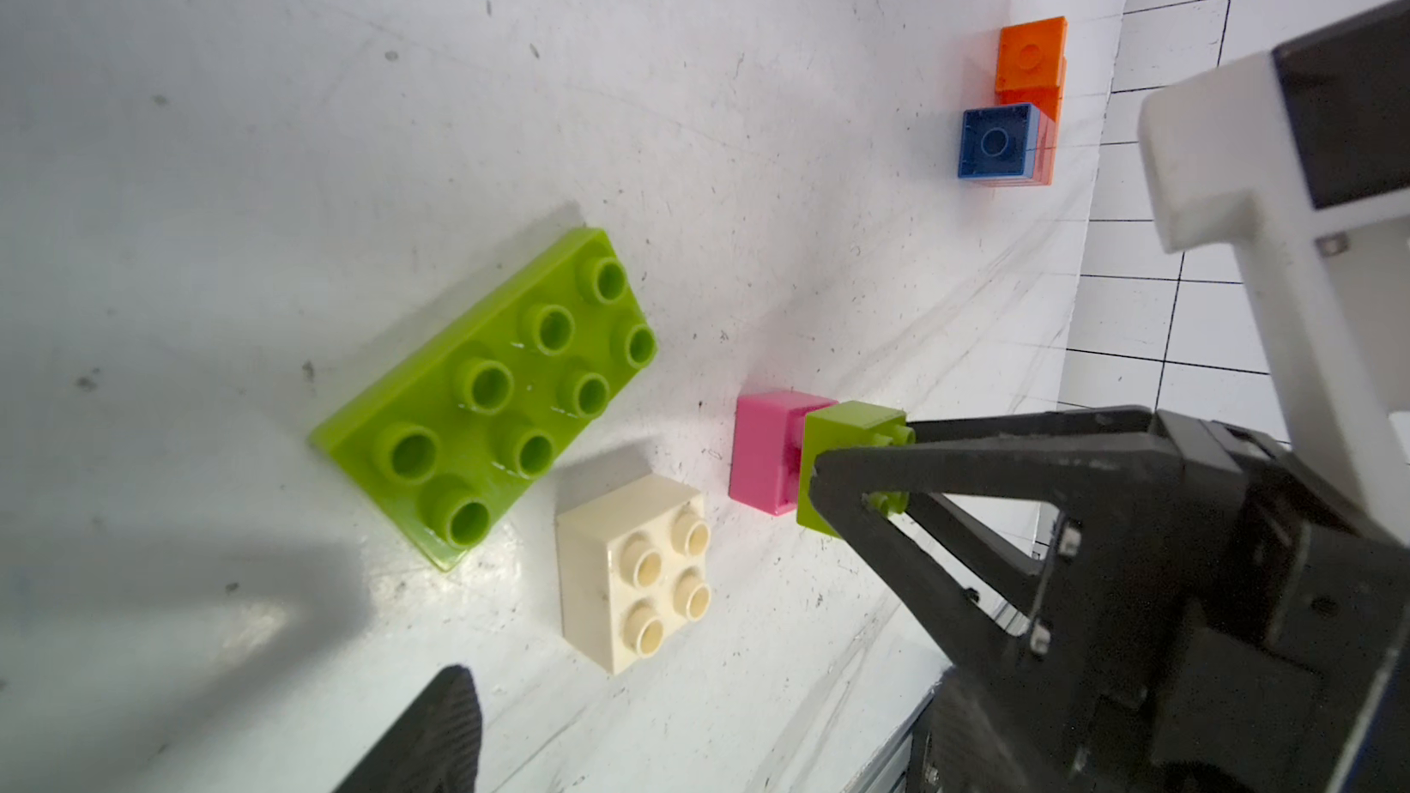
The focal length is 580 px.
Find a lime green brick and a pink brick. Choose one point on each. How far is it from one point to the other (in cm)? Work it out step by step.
Lime green brick: pixel (464, 425), depth ≈ 10.3 cm
Pink brick: pixel (767, 443), depth ≈ 17.9 cm
Offset across the image ≈ 6.3 cm
Depth offset = 17.9 - 10.3 = 7.6 cm
Distance = √(offset across the image² + depth offset²) = √(6.3² + 7.6²) = 9.9 cm
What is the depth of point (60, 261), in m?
0.070
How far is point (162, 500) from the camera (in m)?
0.080
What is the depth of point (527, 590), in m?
0.132
